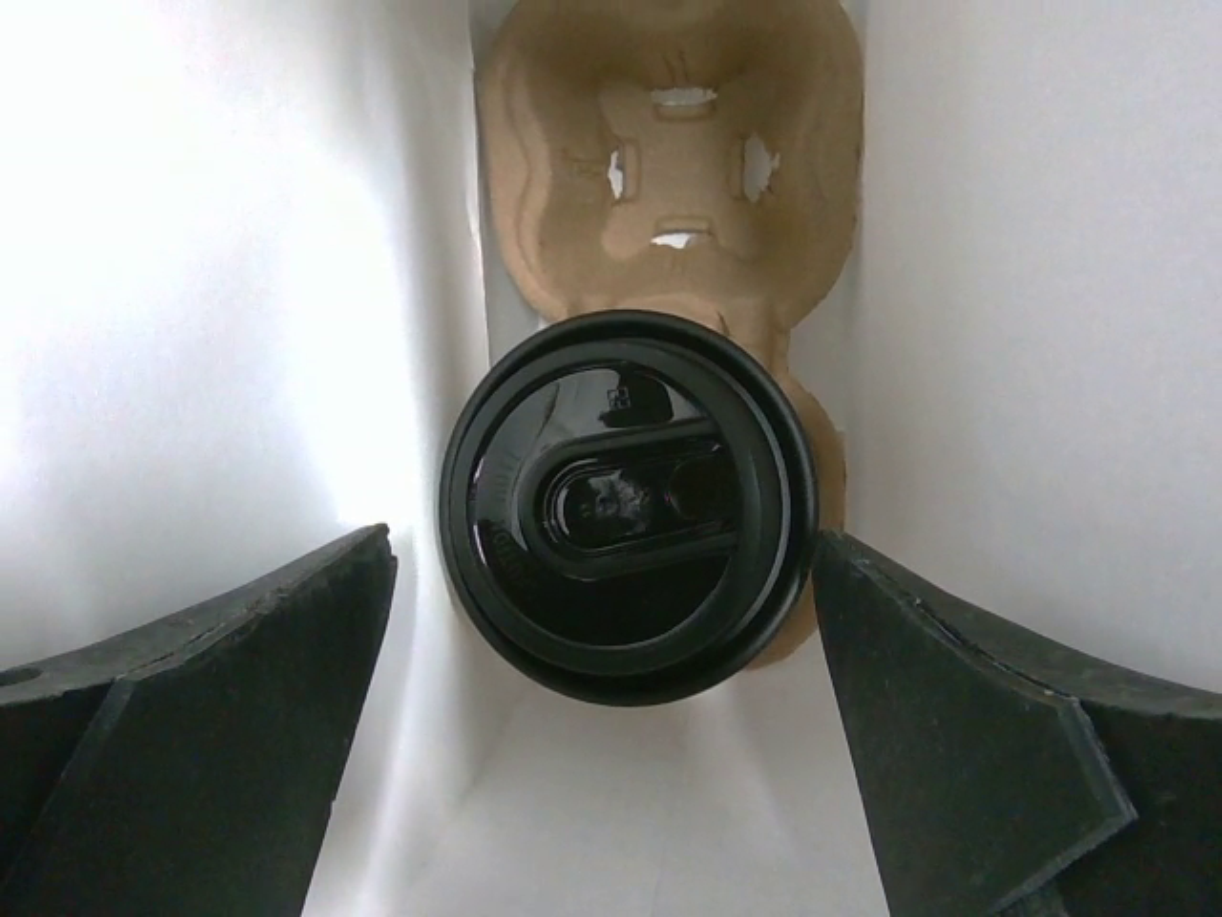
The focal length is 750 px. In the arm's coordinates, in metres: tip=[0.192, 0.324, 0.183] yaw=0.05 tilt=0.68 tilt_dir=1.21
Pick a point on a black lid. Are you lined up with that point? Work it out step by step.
Black lid: pixel (673, 581)
Going straight down, the gripper lands at: (598, 547)
Gap right in the image ≈ 0.008 m
Gap up in the image ≈ 0.000 m
Image right, in the arm's axes = (cos(yaw), sin(yaw)) = (cos(0.05), sin(0.05)) = (0.999, 0.050)
Image up, in the arm's axes = (-sin(yaw), cos(yaw)) = (-0.050, 0.999)
Move = gap right × image right + gap up × image up = 0.008 × (0.999, 0.050) + 0.000 × (-0.050, 0.999) = (0.008, 0.000) m
New position = tip + move = (0.192, 0.324) + (0.008, 0.000) = (0.200, 0.324) m
Length of the move = √(0.008² + 0.000²) = 0.008 m
Lined up (within 0.02 m)? 0.008 < 0.02, so yes
